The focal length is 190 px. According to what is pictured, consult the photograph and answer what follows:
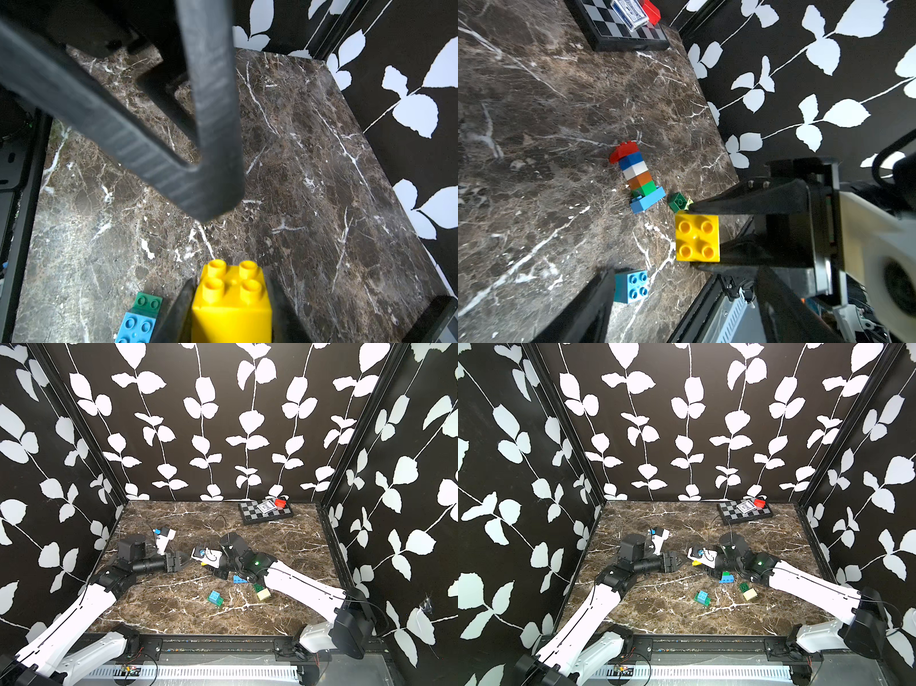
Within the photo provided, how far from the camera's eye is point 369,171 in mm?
481

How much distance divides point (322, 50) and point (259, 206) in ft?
1.952

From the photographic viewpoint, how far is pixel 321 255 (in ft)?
1.139

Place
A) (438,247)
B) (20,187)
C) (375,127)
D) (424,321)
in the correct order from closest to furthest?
(20,187) < (424,321) < (438,247) < (375,127)

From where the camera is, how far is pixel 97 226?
0.271m

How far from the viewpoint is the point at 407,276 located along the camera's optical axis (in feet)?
1.244

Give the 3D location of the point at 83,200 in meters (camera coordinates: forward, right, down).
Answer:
(0.280, -0.212, 0.040)

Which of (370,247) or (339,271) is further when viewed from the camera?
(370,247)

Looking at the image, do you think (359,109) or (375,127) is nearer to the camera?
(375,127)

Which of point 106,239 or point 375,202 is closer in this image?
point 106,239

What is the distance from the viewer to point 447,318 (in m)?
0.330

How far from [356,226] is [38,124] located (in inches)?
23.61

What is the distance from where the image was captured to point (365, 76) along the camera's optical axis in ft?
1.829

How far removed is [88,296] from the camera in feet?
0.773

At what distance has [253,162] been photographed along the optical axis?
0.395 metres

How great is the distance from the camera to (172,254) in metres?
0.282

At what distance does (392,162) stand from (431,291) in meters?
0.279

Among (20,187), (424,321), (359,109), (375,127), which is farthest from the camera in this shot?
(359,109)

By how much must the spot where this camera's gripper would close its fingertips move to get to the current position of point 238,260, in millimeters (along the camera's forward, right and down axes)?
(210, 14, 79)

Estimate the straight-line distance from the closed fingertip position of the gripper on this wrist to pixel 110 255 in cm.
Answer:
23.9

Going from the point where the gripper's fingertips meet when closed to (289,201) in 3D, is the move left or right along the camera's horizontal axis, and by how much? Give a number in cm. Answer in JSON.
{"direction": "right", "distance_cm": 11.9}

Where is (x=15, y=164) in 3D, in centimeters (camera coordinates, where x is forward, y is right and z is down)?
(26.9, -29.7, -0.9)

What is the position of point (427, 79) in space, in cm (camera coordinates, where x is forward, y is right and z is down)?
(43.7, 44.6, -19.2)

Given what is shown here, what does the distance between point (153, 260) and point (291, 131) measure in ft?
1.255

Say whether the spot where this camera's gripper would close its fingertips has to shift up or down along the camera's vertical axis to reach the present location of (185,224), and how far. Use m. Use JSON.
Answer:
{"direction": "down", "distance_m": 0.027}

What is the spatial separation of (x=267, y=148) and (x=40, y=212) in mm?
386

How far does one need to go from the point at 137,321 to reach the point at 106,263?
97 millimetres
